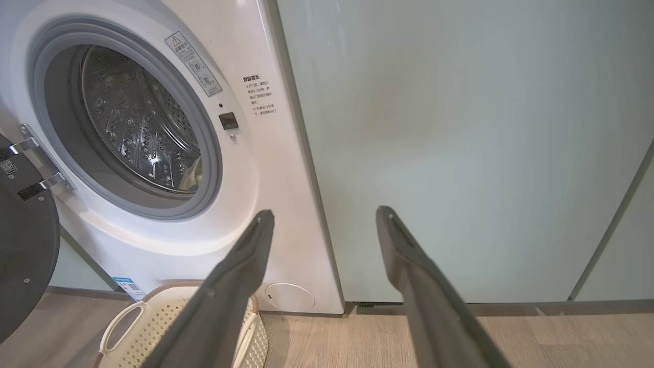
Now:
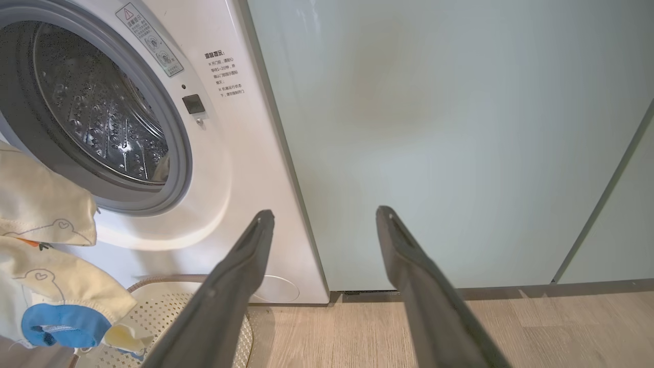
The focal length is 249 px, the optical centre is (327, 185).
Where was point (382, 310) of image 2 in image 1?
[397, 323]
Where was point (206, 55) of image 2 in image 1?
[244, 79]
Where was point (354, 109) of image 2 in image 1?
[376, 127]
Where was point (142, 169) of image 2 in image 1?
[169, 179]
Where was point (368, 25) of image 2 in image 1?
[390, 54]
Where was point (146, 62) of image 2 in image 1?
[189, 83]
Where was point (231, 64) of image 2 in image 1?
[266, 87]
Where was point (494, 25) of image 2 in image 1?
[507, 54]
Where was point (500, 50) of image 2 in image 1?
[513, 76]
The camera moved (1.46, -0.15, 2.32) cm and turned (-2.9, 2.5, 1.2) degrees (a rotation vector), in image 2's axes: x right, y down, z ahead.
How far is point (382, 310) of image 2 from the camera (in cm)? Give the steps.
Match in image 1: (397, 323)
Lens distortion: small
Without the rotation = (397, 323) rotated by (2.9, -2.5, -1.2) degrees = (386, 304)
Shift in y = 304 − 310 = -6 px, too small to triangulate
Depth by eye ≈ 55.2 cm
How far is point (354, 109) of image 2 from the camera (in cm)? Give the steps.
Match in image 1: (376, 127)
Lens distortion: small
Without the rotation = (376, 127) rotated by (2.9, -2.5, -1.2) degrees = (364, 113)
Shift in x = 364 − 354 = 10 px
Pixels from centre = 364 − 327 = 37 px
Depth = (focal length × move right − pixels from centre × move ahead) ÷ shift = (249 × 1.46 − 37 × 2.32) ÷ 10 = (363.54 − 85.84) ÷ 10 = 277.7 ÷ 10 = 27.8 cm
